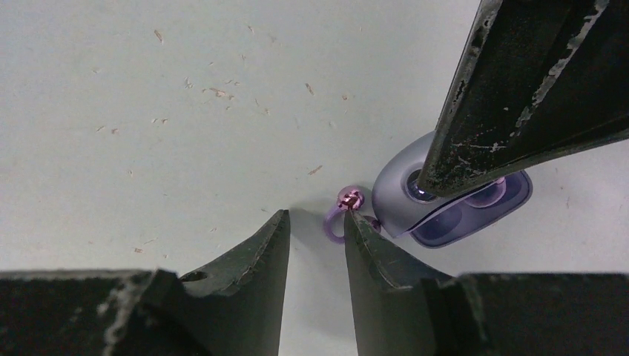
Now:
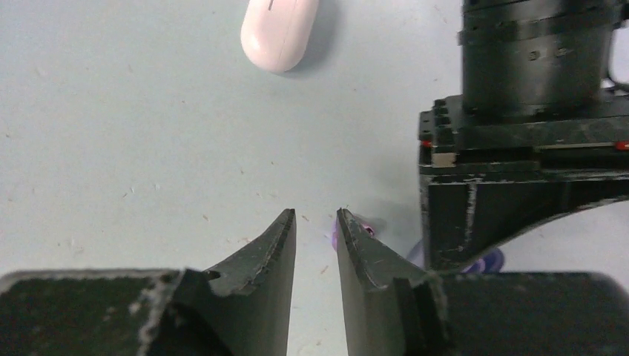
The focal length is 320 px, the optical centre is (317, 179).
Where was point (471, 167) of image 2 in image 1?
moved
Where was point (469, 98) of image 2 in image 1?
moved
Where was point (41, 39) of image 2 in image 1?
out of view
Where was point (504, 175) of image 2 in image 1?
moved
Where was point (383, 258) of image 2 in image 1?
on the gripper
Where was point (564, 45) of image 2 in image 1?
out of view
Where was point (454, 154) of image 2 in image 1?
moved
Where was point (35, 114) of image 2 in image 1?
out of view
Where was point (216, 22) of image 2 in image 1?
out of view
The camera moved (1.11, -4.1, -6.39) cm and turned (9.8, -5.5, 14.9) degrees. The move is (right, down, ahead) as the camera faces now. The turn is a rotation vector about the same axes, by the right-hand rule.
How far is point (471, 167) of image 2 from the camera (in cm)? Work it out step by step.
Match in image 1: it moved, so can't triangulate
Depth ~ 13.9 cm
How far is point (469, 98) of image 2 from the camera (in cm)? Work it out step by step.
Match in image 1: it moved, so can't triangulate
Depth ~ 14.8 cm
